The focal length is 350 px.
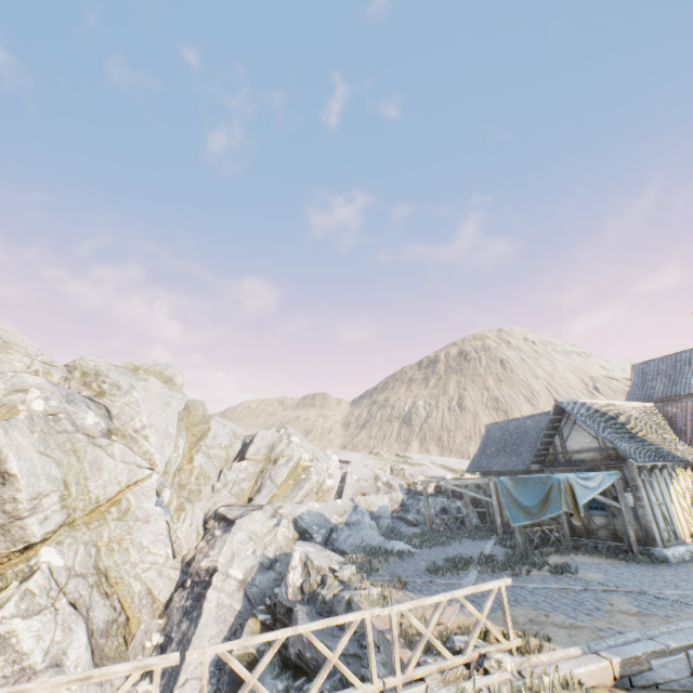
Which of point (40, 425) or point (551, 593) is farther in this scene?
point (40, 425)

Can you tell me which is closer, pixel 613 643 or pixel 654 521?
pixel 613 643

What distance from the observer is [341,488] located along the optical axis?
23.8 m

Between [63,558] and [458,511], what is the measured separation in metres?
20.8

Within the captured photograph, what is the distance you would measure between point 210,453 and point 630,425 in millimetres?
23829

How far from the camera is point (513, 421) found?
22.0m

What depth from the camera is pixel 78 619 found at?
41.9ft

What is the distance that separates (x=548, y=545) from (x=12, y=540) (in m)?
21.4

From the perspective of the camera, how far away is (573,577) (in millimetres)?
11445

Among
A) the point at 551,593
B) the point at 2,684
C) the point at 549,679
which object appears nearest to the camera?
the point at 549,679

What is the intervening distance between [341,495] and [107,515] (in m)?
13.0

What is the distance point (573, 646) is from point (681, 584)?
6444 millimetres

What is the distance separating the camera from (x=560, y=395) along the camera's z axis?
7931 cm

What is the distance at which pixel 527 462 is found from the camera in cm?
1858

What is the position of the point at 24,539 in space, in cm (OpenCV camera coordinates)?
(-1214, 729, 1306)

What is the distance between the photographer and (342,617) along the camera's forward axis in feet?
18.5

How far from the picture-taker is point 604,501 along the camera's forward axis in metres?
13.4

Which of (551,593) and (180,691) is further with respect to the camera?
(180,691)

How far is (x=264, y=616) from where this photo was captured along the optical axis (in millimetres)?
13406

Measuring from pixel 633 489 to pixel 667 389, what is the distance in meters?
11.8

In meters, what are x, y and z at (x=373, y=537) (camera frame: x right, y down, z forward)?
(1.34, 9.66, 17.52)

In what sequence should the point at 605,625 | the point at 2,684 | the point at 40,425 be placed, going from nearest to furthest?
1. the point at 605,625
2. the point at 2,684
3. the point at 40,425

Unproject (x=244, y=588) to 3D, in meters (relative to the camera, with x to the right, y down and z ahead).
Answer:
(-4.53, 10.72, 15.35)
